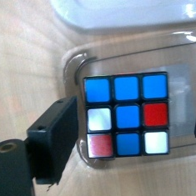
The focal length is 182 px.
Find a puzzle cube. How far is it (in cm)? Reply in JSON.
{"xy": [126, 113], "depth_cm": 12.1}
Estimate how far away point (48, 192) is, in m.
0.191
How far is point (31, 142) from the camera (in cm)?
7.2
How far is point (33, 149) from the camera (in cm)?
7.3
